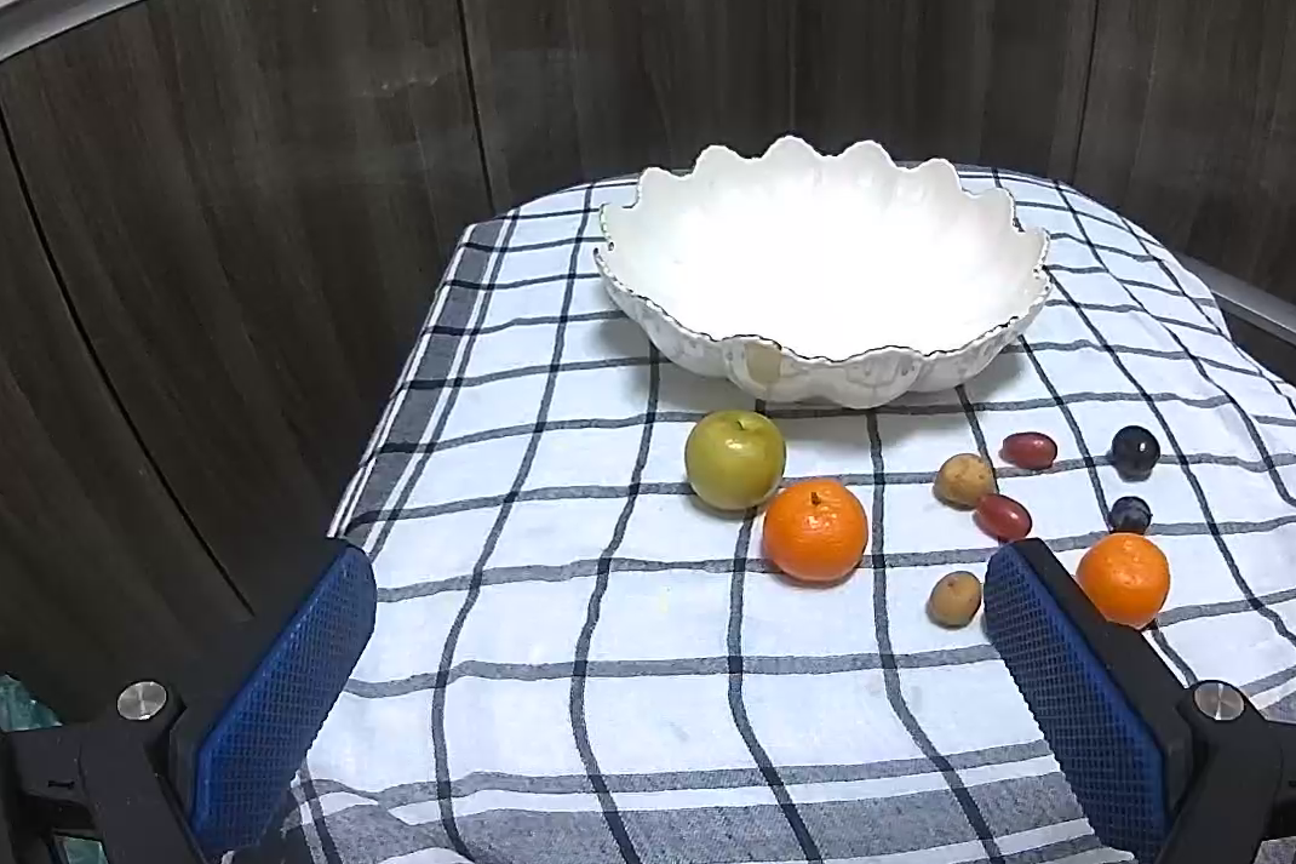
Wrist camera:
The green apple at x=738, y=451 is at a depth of 332 millimeters.
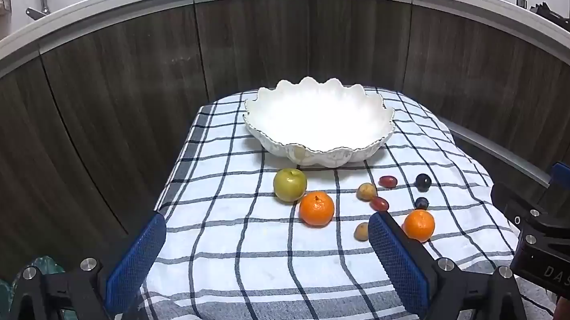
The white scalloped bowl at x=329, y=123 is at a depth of 513 millimeters.
